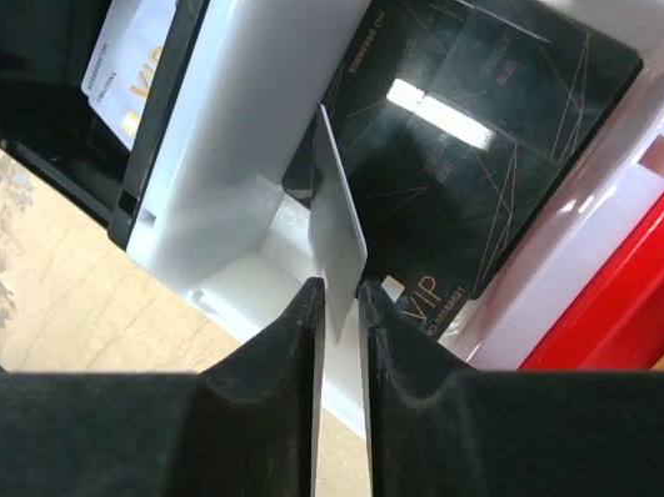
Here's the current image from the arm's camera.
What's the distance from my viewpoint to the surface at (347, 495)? The z-distance from the camera to the surface at (347, 495) is 25.2 cm.
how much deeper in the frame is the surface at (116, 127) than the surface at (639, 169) In this image, the surface at (116, 127) is behind the surface at (639, 169) by roughly 14.3 cm.
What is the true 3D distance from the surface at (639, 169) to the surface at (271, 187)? The surface at (271, 187) lies at a distance from the surface at (639, 169) of about 13.5 cm.
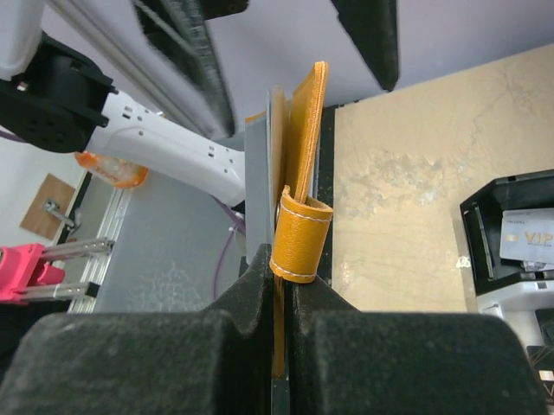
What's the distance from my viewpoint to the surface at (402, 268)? The z-distance from the camera to the surface at (402, 268) is 46.7 cm.
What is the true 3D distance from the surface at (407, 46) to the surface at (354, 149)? The surface at (354, 149) lies at a distance from the surface at (407, 46) of about 19.7 cm.
